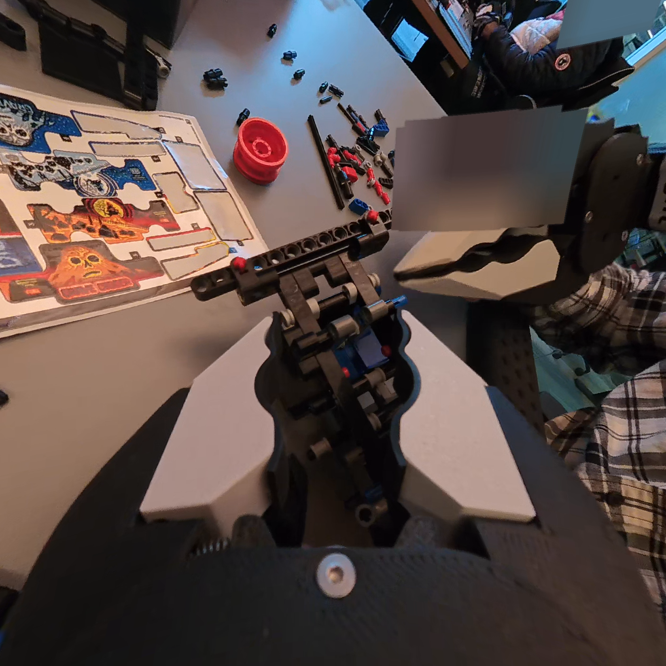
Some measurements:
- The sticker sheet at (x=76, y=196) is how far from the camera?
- 148 millimetres
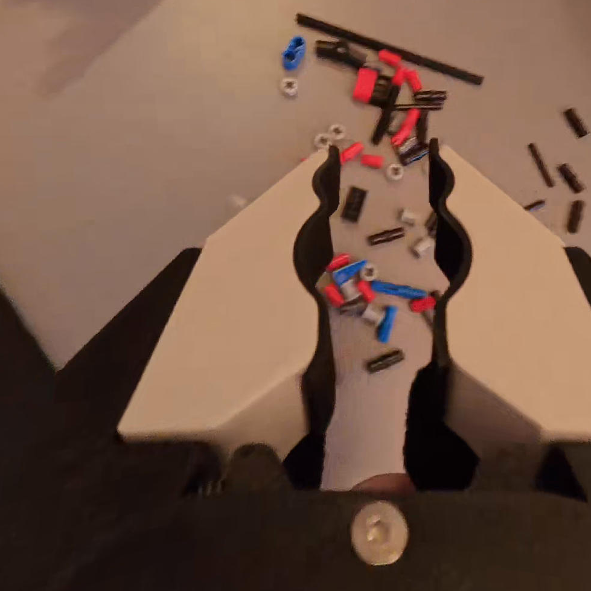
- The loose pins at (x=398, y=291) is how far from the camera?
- 210 millimetres
